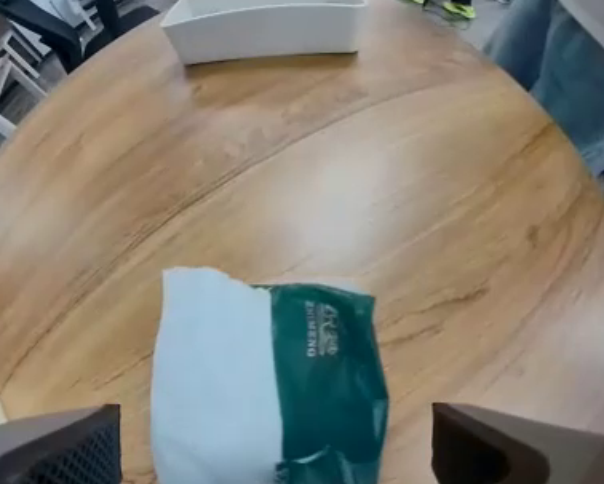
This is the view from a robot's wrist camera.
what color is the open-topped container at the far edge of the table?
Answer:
white
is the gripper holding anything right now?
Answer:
doesn't look like it, the jaws are open
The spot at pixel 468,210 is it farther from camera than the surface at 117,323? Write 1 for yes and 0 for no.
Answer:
1
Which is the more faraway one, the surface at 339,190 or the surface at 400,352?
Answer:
surface at 339,190
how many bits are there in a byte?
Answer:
eight
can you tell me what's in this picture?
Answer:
a round wooden table with a green and white packet near the open gripper, a white tray at the far side, and someone's jeans and part of a chair in the background.
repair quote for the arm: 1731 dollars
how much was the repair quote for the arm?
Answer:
1731 dollars
